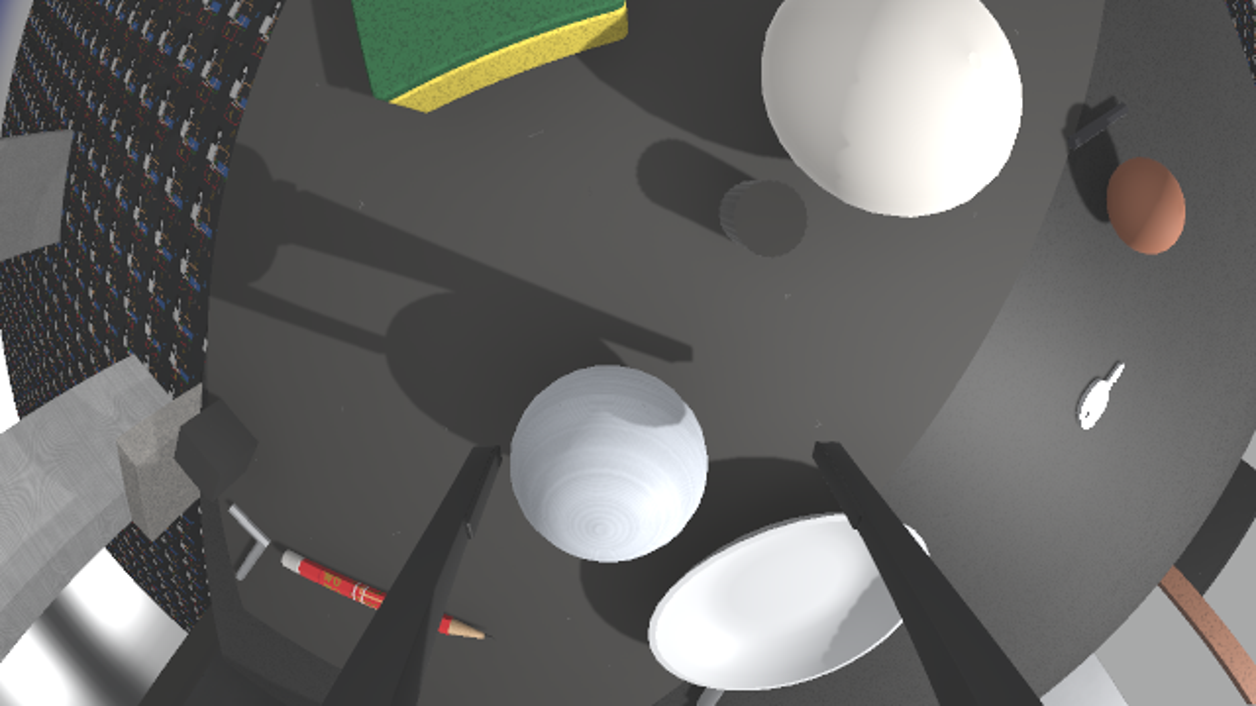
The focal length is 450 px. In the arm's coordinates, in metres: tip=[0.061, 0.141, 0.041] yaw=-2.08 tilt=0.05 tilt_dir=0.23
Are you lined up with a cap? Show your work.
Cap: pixel (764, 216)
Where the gripper would land: (657, 403)
Gap right in the picture ≈ 0.025 m
Gap up in the picture ≈ 0.061 m
Picture right, in the arm's axes = (cos(yaw), sin(yaw)) = (cos(-2.08), sin(-2.08)) = (-0.487, -0.873)
Picture up, in the arm's axes = (-sin(yaw), cos(yaw)) = (0.873, -0.487)
Move = gap right × picture right + gap up × picture up = 0.025 × (-0.487, -0.873) + 0.061 × (0.873, -0.487) = (0.041, -0.052) m
Target = tip + move = (0.061, 0.141) + (0.041, -0.052) = (0.102, 0.089) m
Length of the move = √(0.041² + (-0.052)²) = 0.066 m
Lined up (within 0.02 m)? 0.066 ≥ 0.02, so no
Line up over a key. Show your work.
Key: pixel (1096, 399)
Where the gripper would land: (657, 403)
Gap right in the picture ≈ 0.237 m
Gap up in the picture ≈ -0.006 m
Picture right, in the arm's axes = (cos(yaw), sin(yaw)) = (cos(-2.08), sin(-2.08)) = (-0.487, -0.873)
Picture up, in the arm's axes = (-sin(yaw), cos(yaw)) = (0.873, -0.487)
Move = gap right × picture right + gap up × picture up = 0.237 × (-0.487, -0.873) + (-0.006) × (0.873, -0.487) = (-0.121, -0.204) m
Target = tip + move = (0.061, 0.141) + (-0.121, -0.204) = (-0.060, -0.063) m
Length of the move = √((-0.121)² + (-0.204)²) = 0.237 m
Already lined up (within 0.02 m)? 0.237 ≥ 0.02, so no
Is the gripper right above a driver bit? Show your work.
Driver bit: pixel (1088, 130)
Where the gripper would land: (657, 403)
Gap right in the picture ≈ 0.182 m
Gap up in the picture ≈ 0.119 m
Picture right, in the arm's axes = (cos(yaw), sin(yaw)) = (cos(-2.08), sin(-2.08)) = (-0.487, -0.873)
Picture up, in the arm's axes = (-sin(yaw), cos(yaw)) = (0.873, -0.487)
Move = gap right × picture right + gap up × picture up = 0.182 × (-0.487, -0.873) + 0.119 × (0.873, -0.487) = (0.015, -0.217) m
Target = tip + move = (0.061, 0.141) + (0.015, -0.217) = (0.076, -0.076) m
Length of the move = √(0.015² + (-0.217)²) = 0.218 m
Lined up (within 0.02 m)? 0.218 ≥ 0.02, so no
